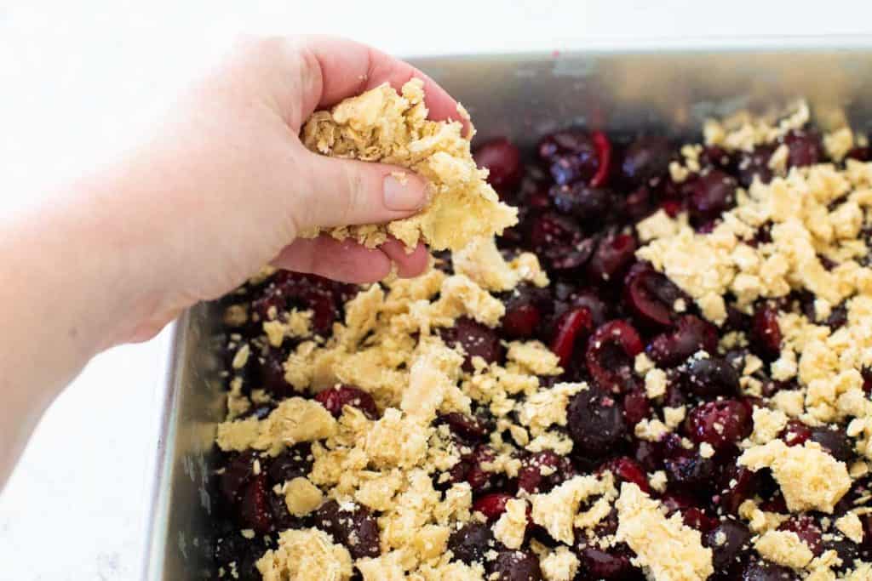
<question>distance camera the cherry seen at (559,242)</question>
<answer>51.8 cm</answer>
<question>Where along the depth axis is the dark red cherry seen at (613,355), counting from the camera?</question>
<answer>48.2 cm</answer>
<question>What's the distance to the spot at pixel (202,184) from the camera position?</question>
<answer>36.9 cm</answer>
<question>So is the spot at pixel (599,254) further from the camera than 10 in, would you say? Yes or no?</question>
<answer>yes</answer>
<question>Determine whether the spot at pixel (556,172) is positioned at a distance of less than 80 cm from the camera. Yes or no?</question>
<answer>yes</answer>
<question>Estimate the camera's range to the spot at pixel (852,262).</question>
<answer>49.3 cm</answer>
